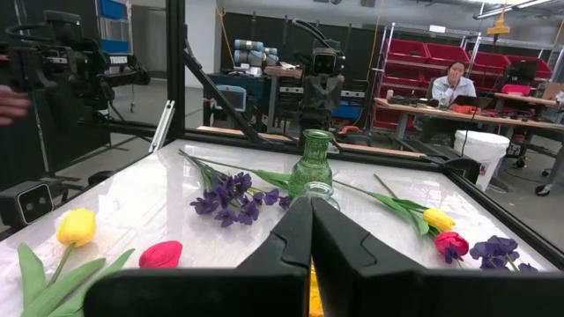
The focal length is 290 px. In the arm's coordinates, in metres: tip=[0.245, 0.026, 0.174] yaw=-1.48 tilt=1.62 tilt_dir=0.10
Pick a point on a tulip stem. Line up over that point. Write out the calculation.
Tulip stem: pixel (71, 246)
Going straight down, the gripper lands: below the image
Gap right in the image ≈ -0.239 m
Gap up in the image ≈ 0.176 m
Image right, in the arm's axes = (cos(yaw), sin(yaw)) = (cos(-1.48), sin(-1.48)) = (0.091, -0.996)
Image up, in the arm's axes = (-sin(yaw), cos(yaw)) = (0.996, 0.091)
Move = gap right * image right + gap up * image up = -0.239 * (0.091, -0.996) + 0.176 * (0.996, 0.091) = (0.154, 0.254) m
Goal = tip + move = (0.245, 0.026) + (0.154, 0.254) = (0.399, 0.280) m
Distance to move = sqrt(0.154^2 + 0.254^2) = 0.297 m
Lined up to begin with (within 0.02 m)? 0.297 >= 0.02, so no
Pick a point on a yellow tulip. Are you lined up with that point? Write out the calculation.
Yellow tulip: pixel (435, 216)
Going straight down, the gripper lands: below the image
Gap right in the image ≈ 0.250 m
Gap up in the image ≈ 0.314 m
Image right, in the arm's axes = (cos(yaw), sin(yaw)) = (cos(-1.48), sin(-1.48)) = (0.091, -0.996)
Image up, in the arm's axes = (-sin(yaw), cos(yaw)) = (0.996, 0.091)
Move = gap right * image right + gap up * image up = 0.250 * (0.091, -0.996) + 0.314 * (0.996, 0.091) = (0.335, -0.220) m
Goal = tip + move = (0.245, 0.026) + (0.335, -0.220) = (0.580, -0.194) m
Distance to move = sqrt(0.335^2 + (-0.220)^2) = 0.401 m
Lined up (within 0.02 m)? 0.401 >= 0.02, so no
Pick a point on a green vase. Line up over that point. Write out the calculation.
Green vase: pixel (312, 170)
Going straight down, the gripper lands: below the image
Gap right in the image ≈ 0.043 m
Gap up in the image ≈ 0.324 m
Image right, in the arm's axes = (cos(yaw), sin(yaw)) = (cos(-1.48), sin(-1.48)) = (0.091, -0.996)
Image up, in the arm's axes = (-sin(yaw), cos(yaw)) = (0.996, 0.091)
Move = gap right * image right + gap up * image up = 0.043 * (0.091, -0.996) + 0.324 * (0.996, 0.091) = (0.327, -0.013) m
Goal = tip + move = (0.245, 0.026) + (0.327, -0.013) = (0.572, 0.013) m
Distance to move = sqrt(0.327^2 + (-0.013)^2) = 0.327 m
Lined up to begin with (within 0.02 m)? 0.327 >= 0.02, so no
